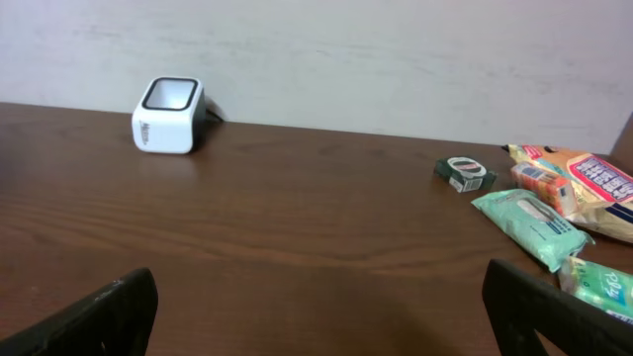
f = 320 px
What is the depth value of the small teal packet? No need to be exact.

374 mm

Is the small green box at pixel x=460, y=169's width under 200 mm? (yes/no)

yes

The small green box at pixel x=460, y=169 and the small teal packet at pixel x=524, y=217: distance? No need to be exact.

116 mm

